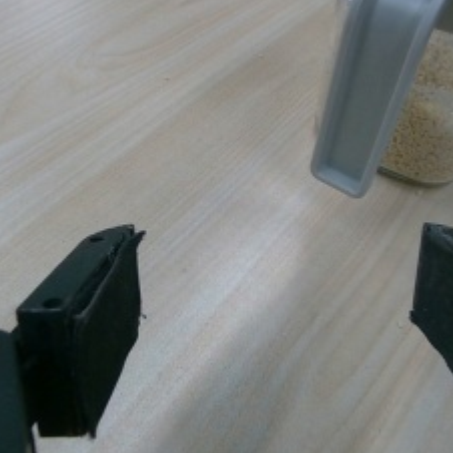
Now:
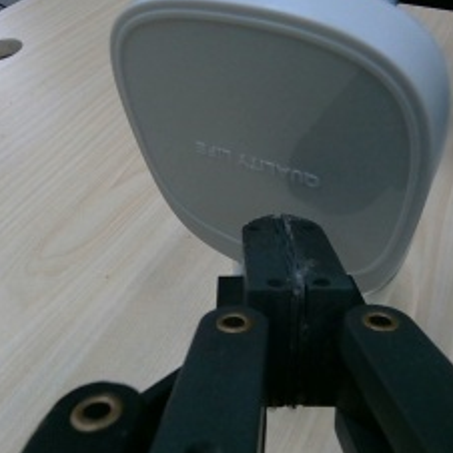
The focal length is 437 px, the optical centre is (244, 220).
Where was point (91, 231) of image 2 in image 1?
[152, 39]
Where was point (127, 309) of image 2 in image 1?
[187, 110]
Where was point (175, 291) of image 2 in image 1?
[242, 101]
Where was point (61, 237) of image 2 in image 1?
[118, 39]
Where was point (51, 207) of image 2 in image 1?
[110, 13]
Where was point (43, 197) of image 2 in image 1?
[102, 4]
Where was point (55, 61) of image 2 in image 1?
out of view
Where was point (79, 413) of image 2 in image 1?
on the gripper
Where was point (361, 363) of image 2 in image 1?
on the gripper
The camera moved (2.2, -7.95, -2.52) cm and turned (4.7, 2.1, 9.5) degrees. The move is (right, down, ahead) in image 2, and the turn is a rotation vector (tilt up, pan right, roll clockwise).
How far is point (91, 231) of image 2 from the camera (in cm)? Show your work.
Match in image 1: (152, 39)
Lens distortion: small
With the camera's turn undone = (152, 39) rotated by (-4.7, -2.1, -9.5) degrees = (113, 96)
Shift in y = 96 - 231 = -135 px
Pixels from centre = 96 - 220 = -124 px
Depth = (focal length × move down - pixels from centre × move ahead) / shift = (437 × (-7.95) - (-124) × (-2.52)) / (-135) = (-3474.15 - 312.48) / (-135) = -3786.63 / (-135) = 28.0 cm
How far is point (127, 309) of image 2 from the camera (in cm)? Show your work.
Match in image 1: (187, 110)
Lens distortion: small
With the camera's turn undone = (187, 110) rotated by (-4.7, -2.1, -9.5) degrees = (157, 159)
Shift in y = 159 - 309 = -150 px
Pixels from centre = 159 - 220 = -61 px
Depth = (focal length × move down - pixels from centre × move ahead) / shift = (437 × (-7.95) - (-61) × (-2.52)) / (-150) = (-3474.15 - 153.72) / (-150) = -3627.87 / (-150) = 24.2 cm
